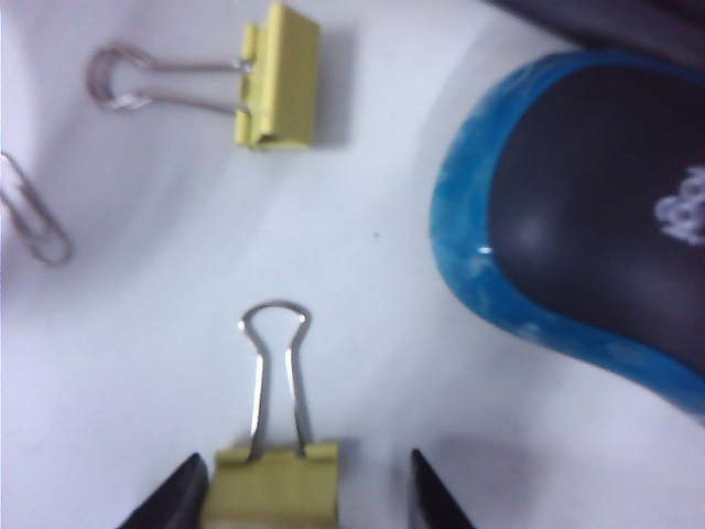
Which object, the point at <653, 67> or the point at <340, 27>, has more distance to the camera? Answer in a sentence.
Between the point at <653, 67> and the point at <340, 27>, the greater distance from the camera belongs to the point at <340, 27>.
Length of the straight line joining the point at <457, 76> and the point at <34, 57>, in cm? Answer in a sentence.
The distance from the point at <457, 76> to the point at <34, 57> is 9.2 cm.
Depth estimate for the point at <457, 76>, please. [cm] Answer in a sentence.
The distance from the camera to the point at <457, 76> comes out to 11.1 cm.
